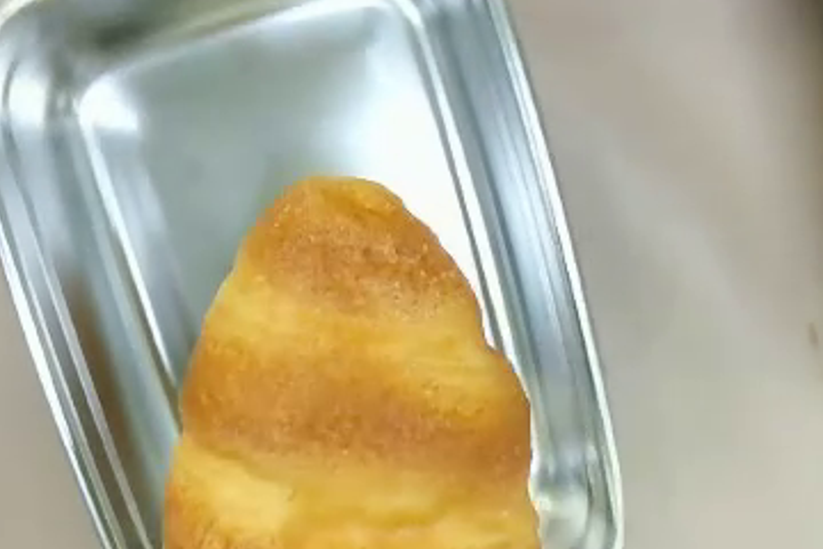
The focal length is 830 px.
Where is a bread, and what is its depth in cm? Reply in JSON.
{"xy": [350, 497], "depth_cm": 9.8}
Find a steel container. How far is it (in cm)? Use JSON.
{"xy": [245, 131], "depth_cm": 22.9}
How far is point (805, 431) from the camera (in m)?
0.240
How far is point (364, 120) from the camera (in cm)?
22.6
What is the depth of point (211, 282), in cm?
24.0
